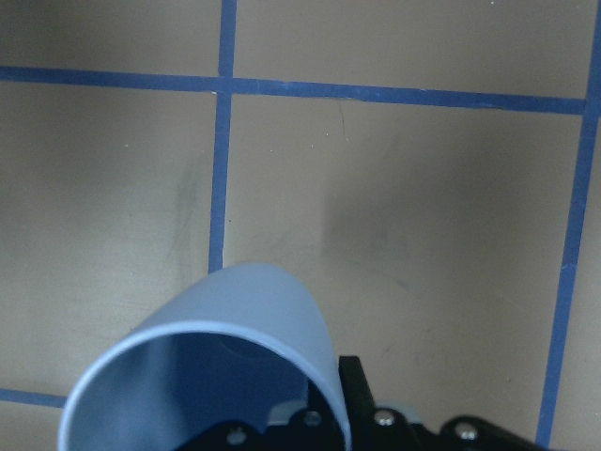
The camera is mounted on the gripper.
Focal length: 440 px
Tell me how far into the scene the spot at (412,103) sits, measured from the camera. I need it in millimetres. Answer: 280 millimetres
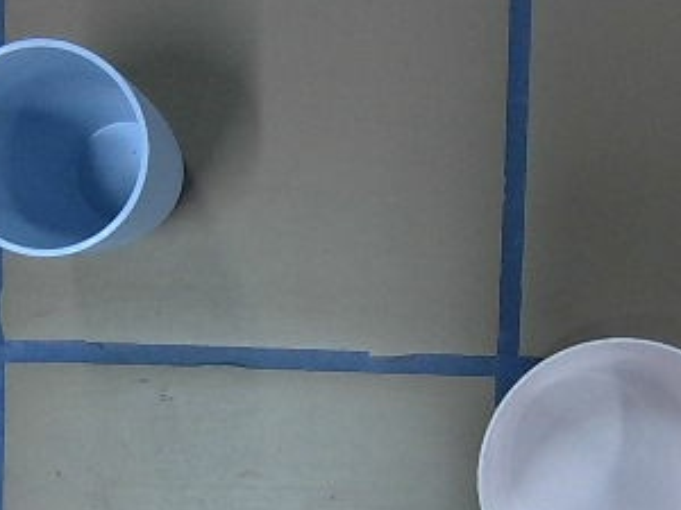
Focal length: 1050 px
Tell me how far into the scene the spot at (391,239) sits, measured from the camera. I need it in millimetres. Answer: 480 millimetres
